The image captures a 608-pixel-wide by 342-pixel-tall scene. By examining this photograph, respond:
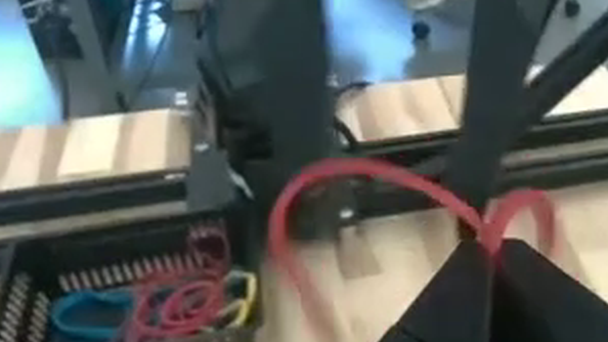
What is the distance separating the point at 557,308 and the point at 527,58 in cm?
4.8

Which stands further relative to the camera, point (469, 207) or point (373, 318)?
point (373, 318)

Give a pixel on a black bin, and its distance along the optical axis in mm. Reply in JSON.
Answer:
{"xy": [121, 318], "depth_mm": 483}

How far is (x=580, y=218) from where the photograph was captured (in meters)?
0.503

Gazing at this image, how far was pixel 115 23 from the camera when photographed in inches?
91.56

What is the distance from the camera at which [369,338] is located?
0.445 m

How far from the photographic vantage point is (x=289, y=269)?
0.500 metres

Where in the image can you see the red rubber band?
[389, 199]

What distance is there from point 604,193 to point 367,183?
0.200m

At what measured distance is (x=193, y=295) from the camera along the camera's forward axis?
1.571 feet

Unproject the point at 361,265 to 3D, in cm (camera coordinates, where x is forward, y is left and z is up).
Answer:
(49.6, -4.4, -7.0)

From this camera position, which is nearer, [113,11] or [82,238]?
[82,238]

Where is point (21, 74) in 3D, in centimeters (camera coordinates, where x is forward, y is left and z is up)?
(235.9, 89.7, 31.5)

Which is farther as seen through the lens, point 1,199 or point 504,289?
point 1,199

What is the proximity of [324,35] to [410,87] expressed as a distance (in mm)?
550

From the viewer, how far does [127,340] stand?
45.6 cm

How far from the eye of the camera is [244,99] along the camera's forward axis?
0.439 meters

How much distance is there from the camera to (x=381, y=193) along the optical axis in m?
0.527

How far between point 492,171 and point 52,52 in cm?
244.5
